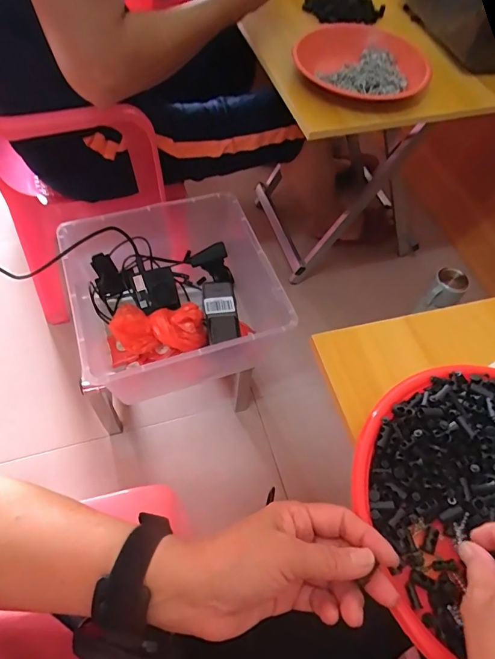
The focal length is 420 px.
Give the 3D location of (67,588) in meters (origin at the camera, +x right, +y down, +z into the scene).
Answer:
(-0.111, 0.160, 0.261)

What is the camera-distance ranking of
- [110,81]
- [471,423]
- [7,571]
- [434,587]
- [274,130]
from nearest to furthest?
[7,571], [434,587], [471,423], [110,81], [274,130]

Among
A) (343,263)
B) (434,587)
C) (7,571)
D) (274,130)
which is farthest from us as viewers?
(343,263)

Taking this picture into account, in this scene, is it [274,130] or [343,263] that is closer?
[274,130]

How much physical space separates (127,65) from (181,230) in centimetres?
33.4

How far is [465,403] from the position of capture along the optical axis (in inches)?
14.03

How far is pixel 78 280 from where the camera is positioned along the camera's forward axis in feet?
2.448

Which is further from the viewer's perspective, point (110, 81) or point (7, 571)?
point (110, 81)

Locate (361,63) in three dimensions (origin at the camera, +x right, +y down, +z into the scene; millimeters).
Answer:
(171, -400, 636)

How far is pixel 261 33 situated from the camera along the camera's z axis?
2.222 ft

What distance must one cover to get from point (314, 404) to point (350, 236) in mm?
524

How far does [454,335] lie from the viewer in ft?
1.462

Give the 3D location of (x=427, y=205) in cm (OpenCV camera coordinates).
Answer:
(53.4, -36.8, 125.4)

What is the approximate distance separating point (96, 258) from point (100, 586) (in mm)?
569

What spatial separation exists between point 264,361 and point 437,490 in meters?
0.635

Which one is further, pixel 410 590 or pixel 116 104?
pixel 116 104

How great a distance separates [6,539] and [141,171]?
24.84 inches

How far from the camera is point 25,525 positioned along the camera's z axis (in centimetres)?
27.2

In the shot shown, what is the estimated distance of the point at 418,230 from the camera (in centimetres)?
130.2

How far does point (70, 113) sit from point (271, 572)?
0.622 meters

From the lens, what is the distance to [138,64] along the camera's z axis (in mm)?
506

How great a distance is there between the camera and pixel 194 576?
0.814ft

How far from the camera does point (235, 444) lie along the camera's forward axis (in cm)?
90.9
